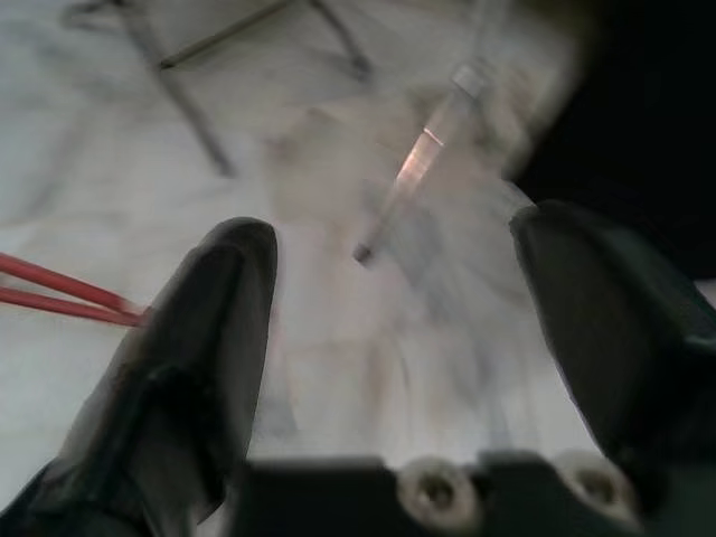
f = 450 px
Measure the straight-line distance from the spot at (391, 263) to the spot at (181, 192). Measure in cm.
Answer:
42.1
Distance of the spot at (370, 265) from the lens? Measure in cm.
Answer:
85.2
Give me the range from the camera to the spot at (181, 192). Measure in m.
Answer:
0.867
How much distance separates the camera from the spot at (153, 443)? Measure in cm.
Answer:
7.8
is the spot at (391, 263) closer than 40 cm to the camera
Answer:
No.
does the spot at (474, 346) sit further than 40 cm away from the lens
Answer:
Yes.
